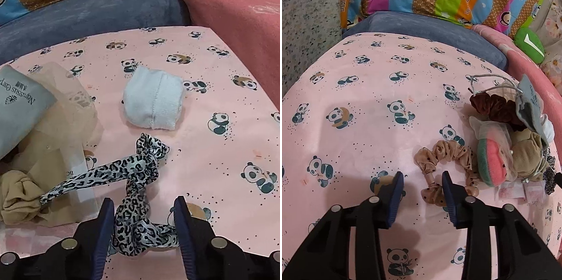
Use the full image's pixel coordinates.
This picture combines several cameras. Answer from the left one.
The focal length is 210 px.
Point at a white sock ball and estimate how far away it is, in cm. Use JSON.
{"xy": [153, 101], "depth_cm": 18.2}
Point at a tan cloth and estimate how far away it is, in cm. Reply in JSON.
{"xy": [16, 193], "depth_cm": 12.6}
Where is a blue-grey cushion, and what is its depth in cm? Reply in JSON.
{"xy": [83, 13], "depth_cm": 51.8}
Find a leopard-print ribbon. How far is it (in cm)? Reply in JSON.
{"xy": [137, 196], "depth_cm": 14.3}
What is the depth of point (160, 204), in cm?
16.9
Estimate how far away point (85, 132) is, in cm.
21.9
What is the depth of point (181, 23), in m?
0.61
